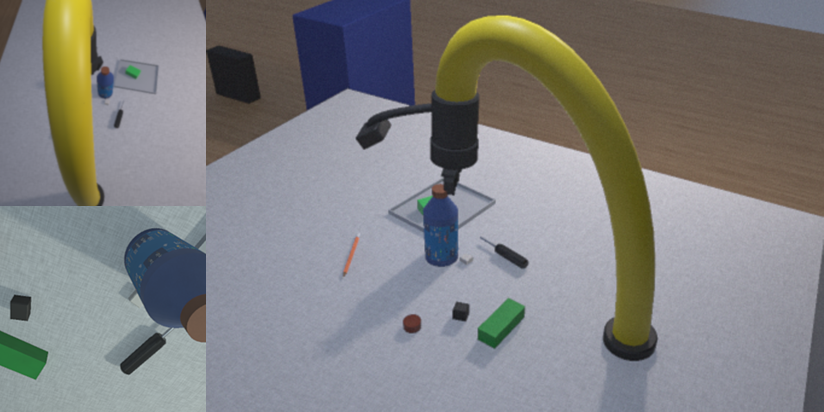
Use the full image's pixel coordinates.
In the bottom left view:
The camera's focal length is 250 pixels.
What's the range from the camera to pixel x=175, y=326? approximately 8.1 in
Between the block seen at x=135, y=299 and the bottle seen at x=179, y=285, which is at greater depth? the block
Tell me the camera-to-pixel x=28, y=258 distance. approximately 11.6 in
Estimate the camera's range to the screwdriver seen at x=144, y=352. approximately 13.5 in
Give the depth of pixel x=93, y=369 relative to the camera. approximately 14.9 in
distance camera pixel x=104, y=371 approximately 15.0 in
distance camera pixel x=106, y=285 approximately 12.5 in
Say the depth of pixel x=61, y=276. approximately 12.1 in
